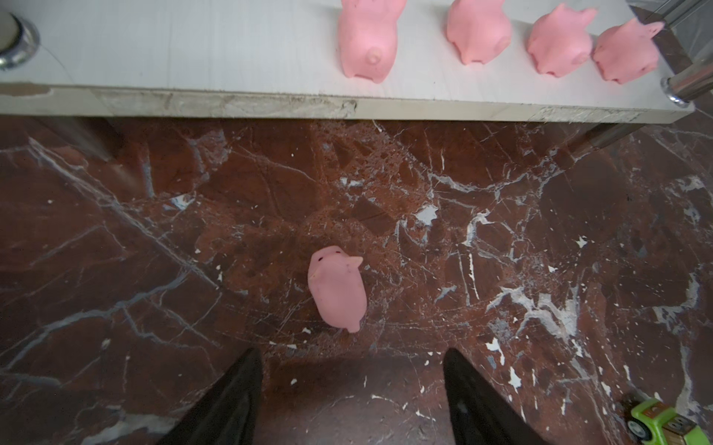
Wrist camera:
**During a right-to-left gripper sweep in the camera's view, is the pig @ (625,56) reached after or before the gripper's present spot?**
before

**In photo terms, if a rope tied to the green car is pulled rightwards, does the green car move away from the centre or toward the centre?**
away from the centre

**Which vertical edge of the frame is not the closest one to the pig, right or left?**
left

